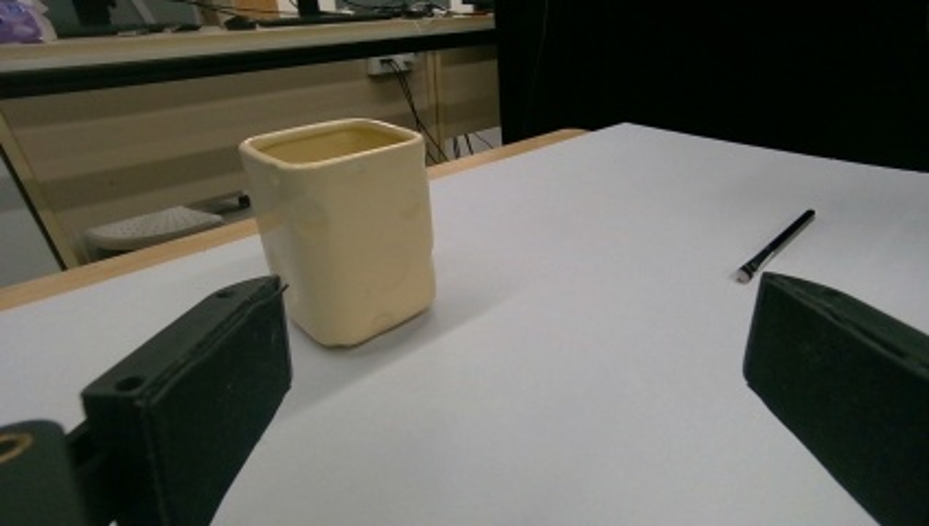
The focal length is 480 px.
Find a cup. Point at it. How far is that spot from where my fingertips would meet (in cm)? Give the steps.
Where the fingertips would meet: at (505, 294), depth ≈ 11.4 cm
Cup: at (336, 180), depth ≈ 22.3 cm
Forward = object depth - fingertip depth = 22.3 - 11.4 = 10.9 cm
Right of the fingertips ≈ -7.0 cm
Down from the fingertips ≈ -4.6 cm
Total distance = sqrt(forward^2 + right^2 + down^2) = sqrt(10.9^2 + (-7.0)^2 + (-4.6)^2) = 13.7 cm
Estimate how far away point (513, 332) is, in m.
0.28
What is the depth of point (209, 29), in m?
1.35
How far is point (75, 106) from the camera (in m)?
1.11
